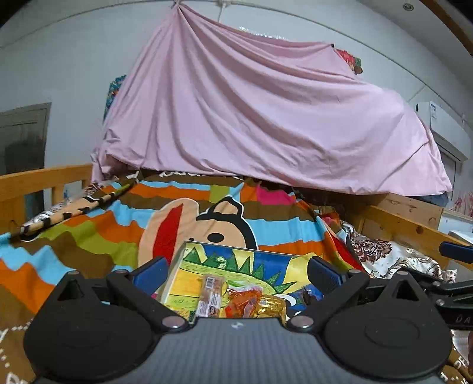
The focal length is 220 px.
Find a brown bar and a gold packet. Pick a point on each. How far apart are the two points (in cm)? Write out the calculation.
Brown bar: at (210, 295), depth ≈ 37.3 cm
Gold packet: at (272, 305), depth ≈ 39.1 cm
Difference across the image ≈ 12.0 cm
Depth difference = 39.1 - 37.3 = 1.8 cm
Straight-line distance = √(difference across the image² + depth difference²) = √(12.0² + 1.8²) = 12.1 cm
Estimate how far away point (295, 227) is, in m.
0.66
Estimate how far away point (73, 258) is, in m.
0.32
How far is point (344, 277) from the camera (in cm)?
9.6
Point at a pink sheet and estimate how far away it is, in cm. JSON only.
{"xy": [251, 118], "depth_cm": 81.3}
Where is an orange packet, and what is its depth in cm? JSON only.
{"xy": [243, 304], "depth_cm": 36.6}
